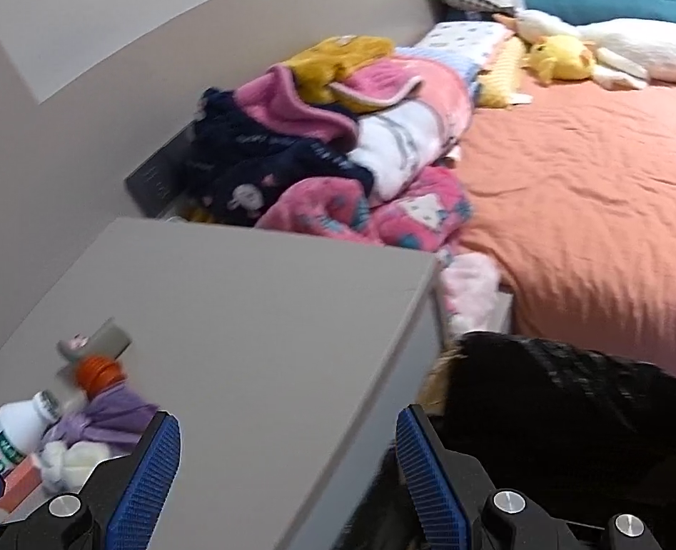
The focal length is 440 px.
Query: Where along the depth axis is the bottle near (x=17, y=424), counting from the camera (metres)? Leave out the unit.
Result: 0.307
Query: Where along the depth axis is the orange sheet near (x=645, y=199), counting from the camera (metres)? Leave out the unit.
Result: 0.699
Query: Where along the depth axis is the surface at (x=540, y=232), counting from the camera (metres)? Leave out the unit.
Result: 0.719
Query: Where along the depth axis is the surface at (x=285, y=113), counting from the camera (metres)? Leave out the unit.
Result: 0.574
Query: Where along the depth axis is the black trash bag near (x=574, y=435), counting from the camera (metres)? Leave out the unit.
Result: 0.375
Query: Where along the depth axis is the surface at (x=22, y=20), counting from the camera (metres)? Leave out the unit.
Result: 0.408
